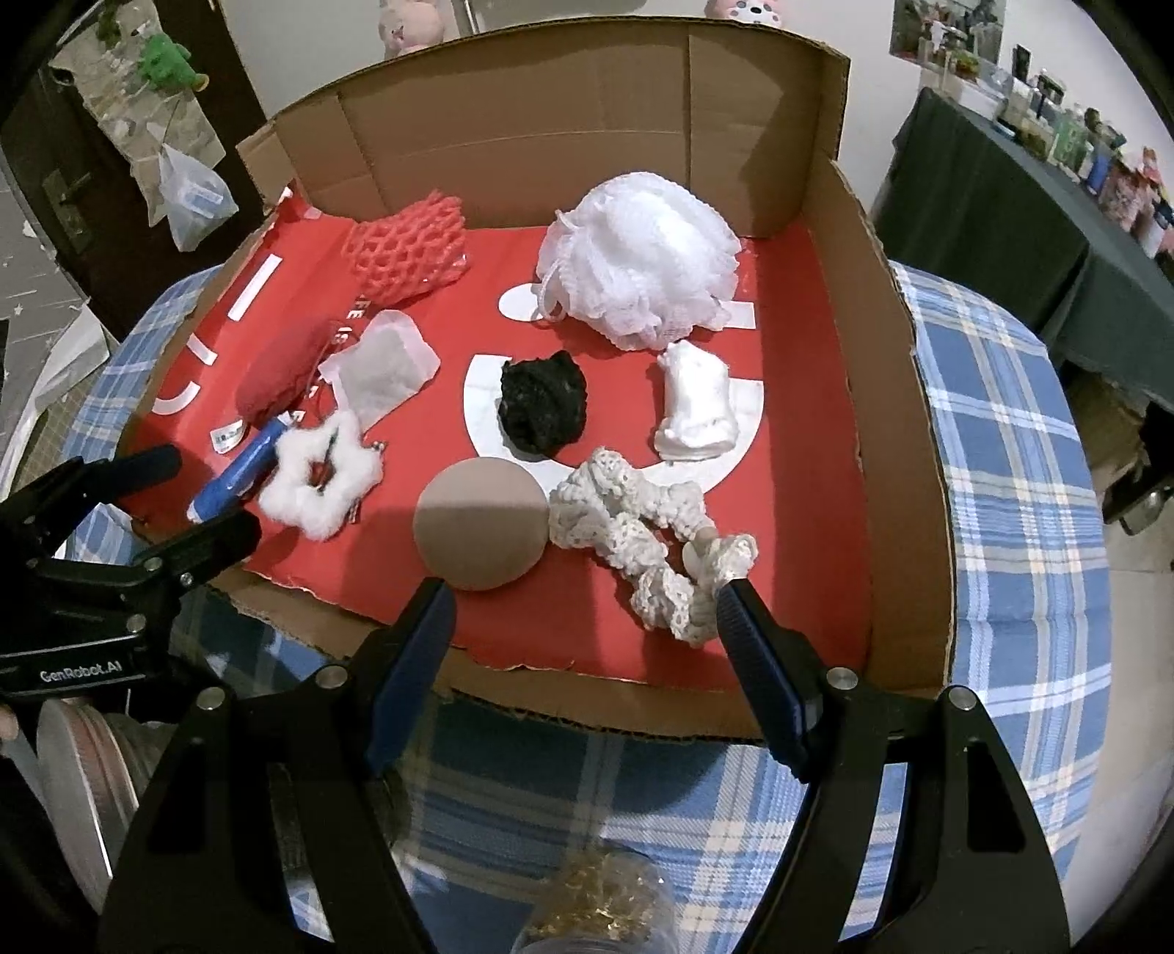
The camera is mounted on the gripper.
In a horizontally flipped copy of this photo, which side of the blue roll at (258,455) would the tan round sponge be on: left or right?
left
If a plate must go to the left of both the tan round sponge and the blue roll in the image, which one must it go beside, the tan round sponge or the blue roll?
the blue roll
